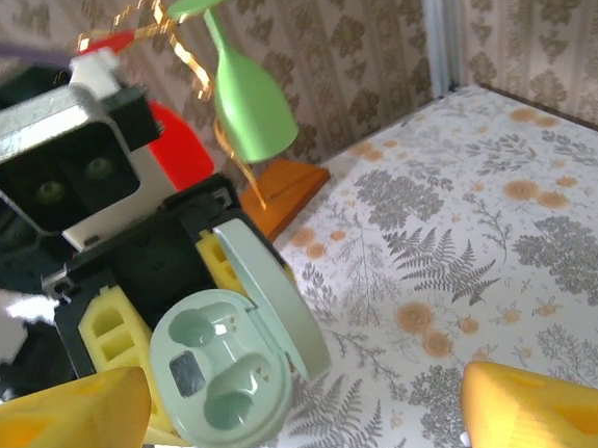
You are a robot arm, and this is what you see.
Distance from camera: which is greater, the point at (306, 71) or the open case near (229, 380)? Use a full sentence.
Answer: Comparing the open case near (229, 380) and the point at (306, 71), the more distant object is the point at (306, 71).
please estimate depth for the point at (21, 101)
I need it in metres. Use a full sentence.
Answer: The point at (21, 101) has a depth from the camera of 0.205 metres.
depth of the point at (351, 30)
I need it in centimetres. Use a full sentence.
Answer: Along the camera's viewing axis, the point at (351, 30) is 70.9 centimetres out.
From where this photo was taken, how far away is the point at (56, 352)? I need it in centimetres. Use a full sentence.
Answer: The range from the camera to the point at (56, 352) is 42.3 centimetres.
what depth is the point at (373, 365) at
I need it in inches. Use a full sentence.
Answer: The distance from the camera to the point at (373, 365) is 16.9 inches.
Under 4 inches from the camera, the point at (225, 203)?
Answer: no
